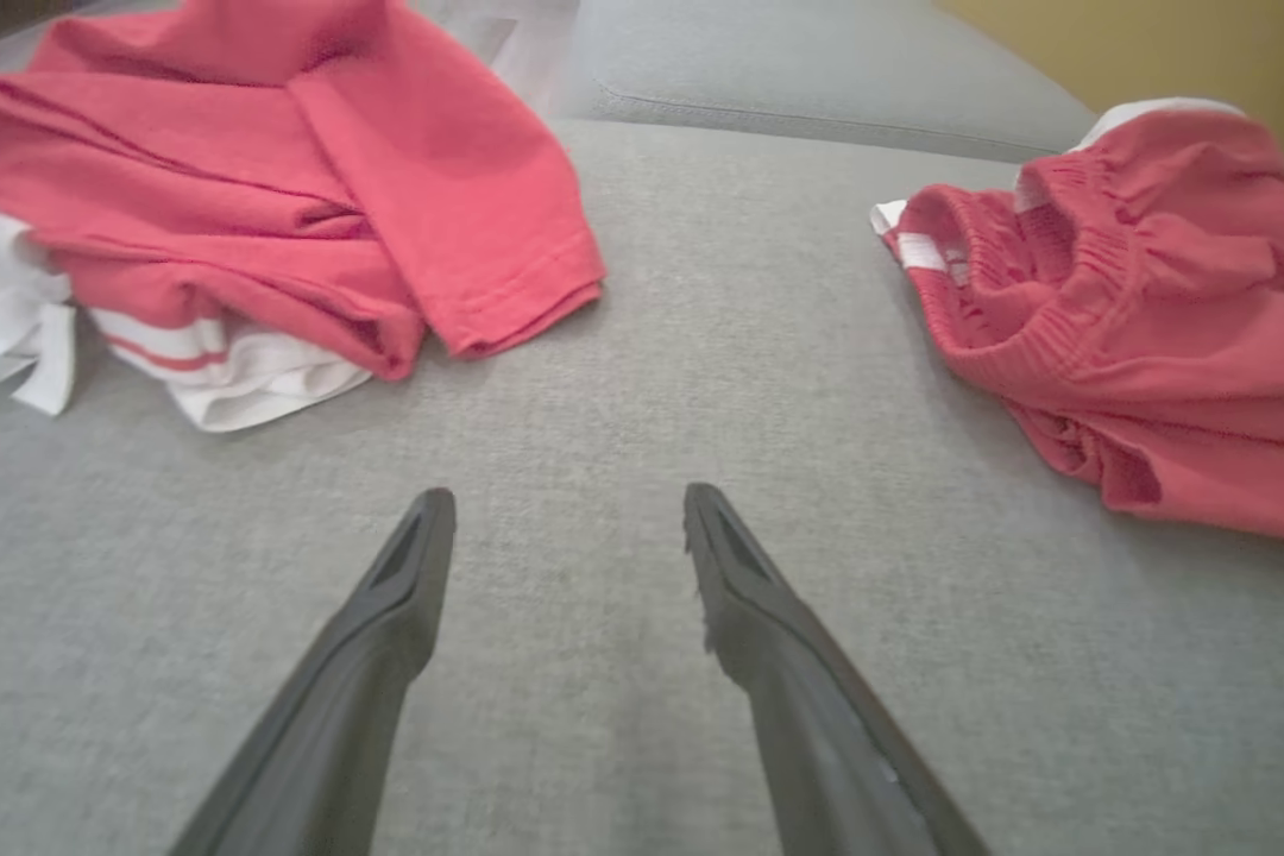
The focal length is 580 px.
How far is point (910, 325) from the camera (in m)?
0.207
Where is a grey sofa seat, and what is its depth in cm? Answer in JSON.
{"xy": [870, 73], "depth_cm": 52.9}
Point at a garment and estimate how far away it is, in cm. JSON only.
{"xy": [1108, 281], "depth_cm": 15.3}
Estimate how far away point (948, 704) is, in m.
0.129
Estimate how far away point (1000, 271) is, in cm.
18.6
